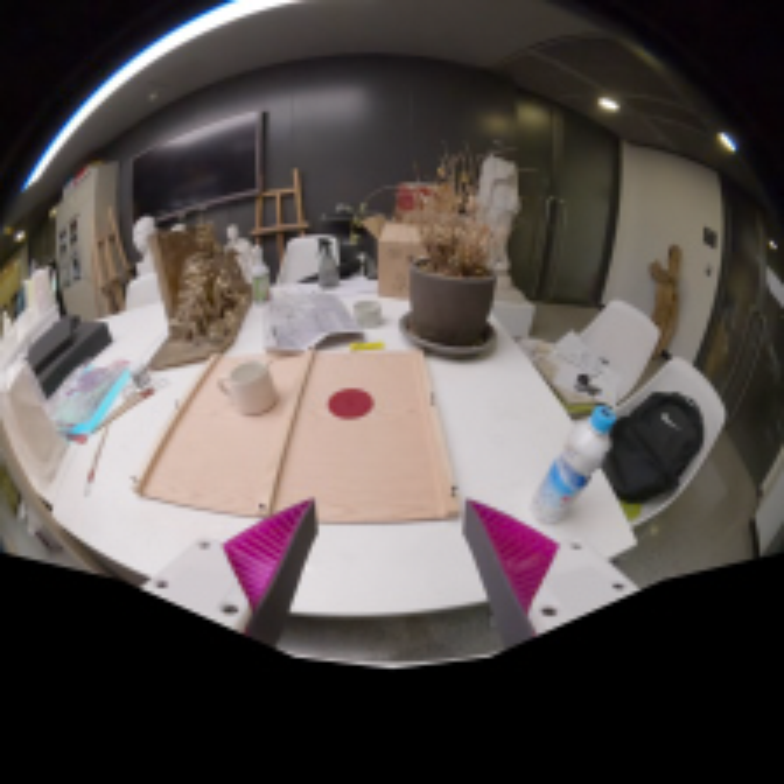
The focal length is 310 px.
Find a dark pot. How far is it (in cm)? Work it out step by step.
Location: (446, 313)
Opposite edges: (412, 301), (488, 314)
Apparent size = sqrt((488 - 412)**2 + (314 - 301)**2) = 77 px
Real size ~ 19.3 cm
Depth = focal length * real size / apparent size = 310 * 19.3 / 77 = 77.7 cm
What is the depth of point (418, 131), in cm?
189.2
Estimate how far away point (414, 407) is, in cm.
60.7
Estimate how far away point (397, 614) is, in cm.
30.4
